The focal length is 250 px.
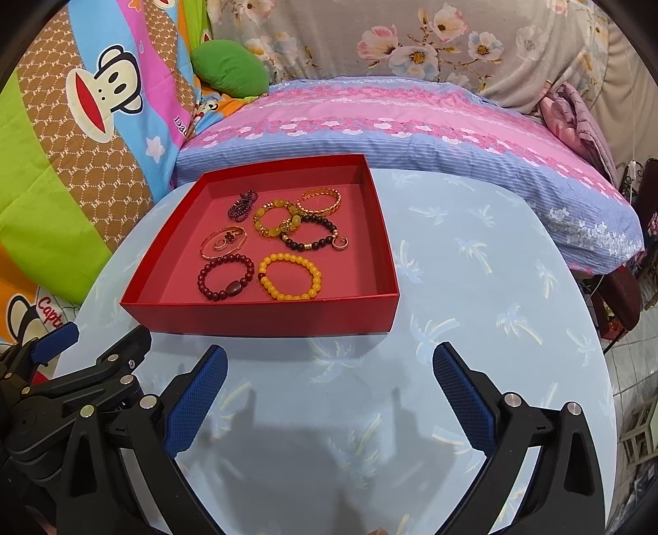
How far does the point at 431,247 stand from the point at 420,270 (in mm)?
38

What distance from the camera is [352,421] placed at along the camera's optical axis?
0.157m

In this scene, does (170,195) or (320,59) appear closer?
(170,195)

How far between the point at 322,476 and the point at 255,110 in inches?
32.22

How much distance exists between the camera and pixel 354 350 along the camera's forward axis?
0.631ft

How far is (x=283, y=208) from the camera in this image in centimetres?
32.4

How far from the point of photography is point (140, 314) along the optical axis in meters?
0.183

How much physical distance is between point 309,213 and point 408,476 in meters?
0.283

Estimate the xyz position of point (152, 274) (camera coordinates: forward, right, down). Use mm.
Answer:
(225, -190, -3)

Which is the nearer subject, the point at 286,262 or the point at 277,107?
the point at 286,262

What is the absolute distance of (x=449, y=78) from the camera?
30.80 inches

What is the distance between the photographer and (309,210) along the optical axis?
31.5 cm

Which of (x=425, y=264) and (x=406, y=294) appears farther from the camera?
(x=425, y=264)

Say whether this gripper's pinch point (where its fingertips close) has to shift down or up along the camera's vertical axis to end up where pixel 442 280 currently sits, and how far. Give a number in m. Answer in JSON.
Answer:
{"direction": "up", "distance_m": 0.033}

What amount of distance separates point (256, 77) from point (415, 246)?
924mm

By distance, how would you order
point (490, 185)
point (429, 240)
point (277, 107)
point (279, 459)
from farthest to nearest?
point (277, 107) → point (490, 185) → point (429, 240) → point (279, 459)

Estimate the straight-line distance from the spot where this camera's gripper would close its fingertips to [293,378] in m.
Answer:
0.071

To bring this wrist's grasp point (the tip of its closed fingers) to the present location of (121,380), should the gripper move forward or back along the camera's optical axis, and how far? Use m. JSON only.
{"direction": "back", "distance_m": 0.057}

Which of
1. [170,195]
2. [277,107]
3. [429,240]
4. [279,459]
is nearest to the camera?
[279,459]

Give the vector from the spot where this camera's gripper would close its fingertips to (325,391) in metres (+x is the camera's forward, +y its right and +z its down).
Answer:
(0.044, -0.005, 0.047)

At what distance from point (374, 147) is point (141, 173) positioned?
16.83 inches

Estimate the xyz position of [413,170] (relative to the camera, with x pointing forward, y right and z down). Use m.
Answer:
(0.375, 0.136, -0.173)

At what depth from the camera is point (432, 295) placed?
218 mm

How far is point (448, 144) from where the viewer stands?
38.7cm

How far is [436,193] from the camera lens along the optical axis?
327 millimetres

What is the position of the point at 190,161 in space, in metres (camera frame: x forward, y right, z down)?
(0.448, -0.300, -0.248)

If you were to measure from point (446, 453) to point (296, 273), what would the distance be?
20.4cm
